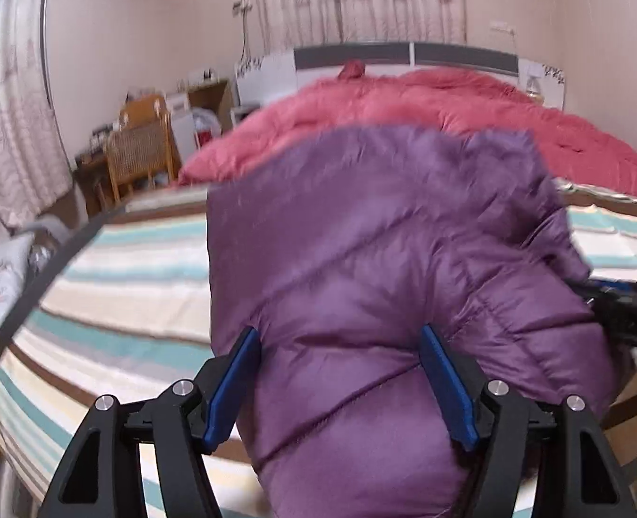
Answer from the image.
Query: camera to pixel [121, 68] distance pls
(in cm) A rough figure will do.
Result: 143 cm
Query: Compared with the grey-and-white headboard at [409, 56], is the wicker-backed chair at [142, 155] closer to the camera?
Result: yep
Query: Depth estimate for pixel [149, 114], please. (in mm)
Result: 1525 mm
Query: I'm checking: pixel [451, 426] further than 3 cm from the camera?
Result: yep
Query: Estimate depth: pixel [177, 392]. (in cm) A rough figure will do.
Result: 7 cm
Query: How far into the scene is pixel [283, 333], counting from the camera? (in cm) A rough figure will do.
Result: 12 cm
